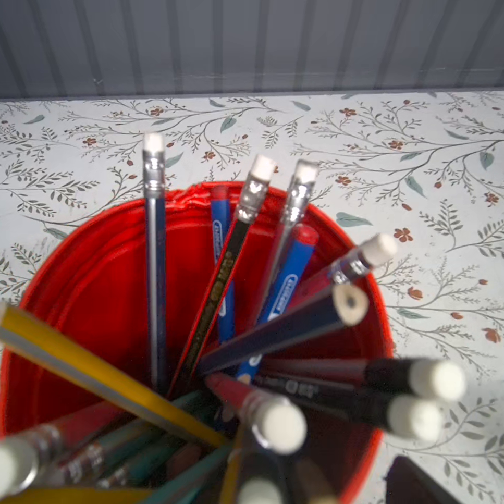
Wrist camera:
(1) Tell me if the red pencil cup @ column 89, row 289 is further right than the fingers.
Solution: No.
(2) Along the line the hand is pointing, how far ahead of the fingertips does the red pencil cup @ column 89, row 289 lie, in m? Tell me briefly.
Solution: Something like 0.049 m.
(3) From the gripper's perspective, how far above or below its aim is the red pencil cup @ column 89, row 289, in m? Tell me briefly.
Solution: Around 0.028 m up, I think.
